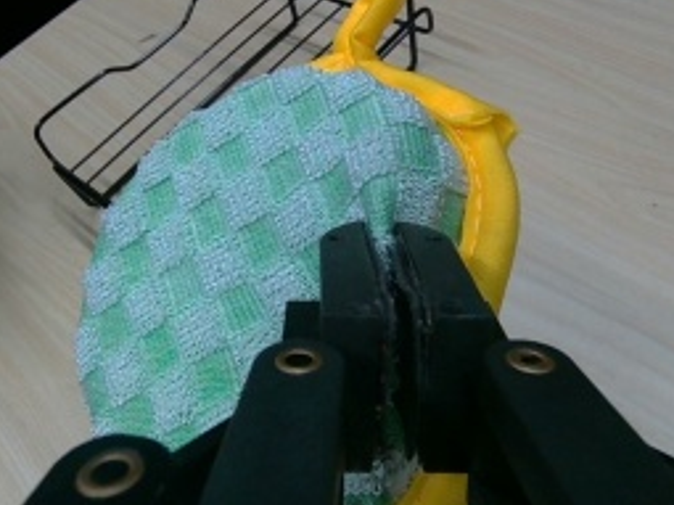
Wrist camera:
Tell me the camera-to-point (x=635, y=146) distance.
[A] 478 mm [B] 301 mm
[B]
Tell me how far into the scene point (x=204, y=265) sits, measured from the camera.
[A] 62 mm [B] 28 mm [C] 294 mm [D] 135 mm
[D]
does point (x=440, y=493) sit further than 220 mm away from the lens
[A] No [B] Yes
[A]
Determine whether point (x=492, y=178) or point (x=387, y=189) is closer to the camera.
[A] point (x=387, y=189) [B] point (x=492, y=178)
[A]
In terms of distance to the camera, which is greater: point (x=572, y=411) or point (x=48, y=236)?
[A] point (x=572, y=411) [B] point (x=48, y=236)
[B]
